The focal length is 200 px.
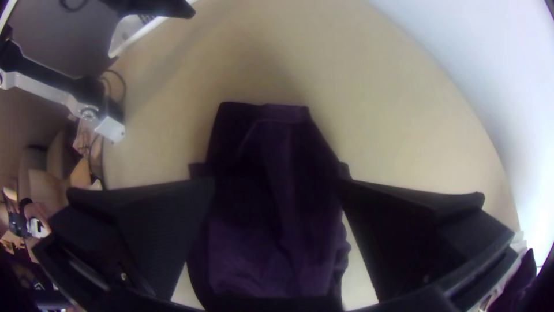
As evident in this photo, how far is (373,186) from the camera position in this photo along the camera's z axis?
76 millimetres

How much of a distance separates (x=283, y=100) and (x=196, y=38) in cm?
27.8

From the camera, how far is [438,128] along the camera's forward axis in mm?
269

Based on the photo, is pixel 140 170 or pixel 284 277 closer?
pixel 284 277

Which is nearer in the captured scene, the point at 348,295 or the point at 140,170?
the point at 348,295

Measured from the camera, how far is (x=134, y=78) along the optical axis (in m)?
0.393

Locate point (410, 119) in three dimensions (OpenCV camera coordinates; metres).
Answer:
(0.226, -0.021, 0.282)

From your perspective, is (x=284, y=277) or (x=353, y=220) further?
(x=284, y=277)

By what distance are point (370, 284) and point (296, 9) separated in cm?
55.8

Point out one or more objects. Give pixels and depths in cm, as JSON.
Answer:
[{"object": "dark cloth", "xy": [277, 231], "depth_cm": 21.1}]

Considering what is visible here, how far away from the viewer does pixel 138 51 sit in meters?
0.434

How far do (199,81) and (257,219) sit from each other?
273 millimetres

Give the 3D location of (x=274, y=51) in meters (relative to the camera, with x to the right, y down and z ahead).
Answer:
(-0.006, -0.156, 0.358)

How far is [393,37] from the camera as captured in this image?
1.139 feet

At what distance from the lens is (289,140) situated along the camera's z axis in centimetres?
24.7

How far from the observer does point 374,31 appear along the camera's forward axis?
1.169 ft

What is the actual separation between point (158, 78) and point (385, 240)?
47.0cm

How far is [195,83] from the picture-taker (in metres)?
0.353
